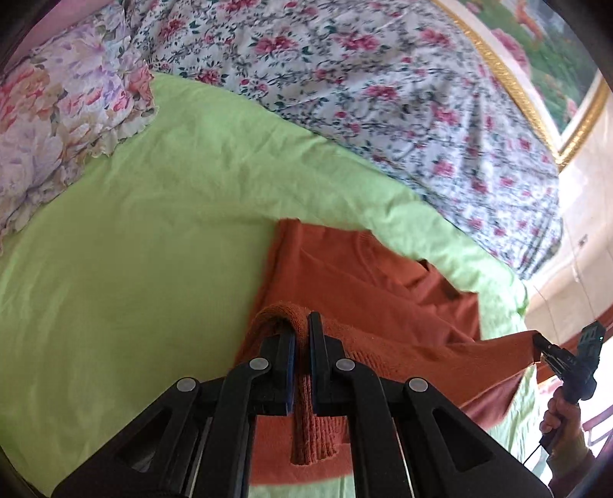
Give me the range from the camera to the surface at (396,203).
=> 38 centimetres
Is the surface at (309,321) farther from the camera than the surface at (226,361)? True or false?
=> false
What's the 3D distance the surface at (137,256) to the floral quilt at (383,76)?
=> 38 centimetres
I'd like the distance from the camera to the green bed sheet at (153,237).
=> 23 centimetres
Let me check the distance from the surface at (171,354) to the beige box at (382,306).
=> no beige box in this image
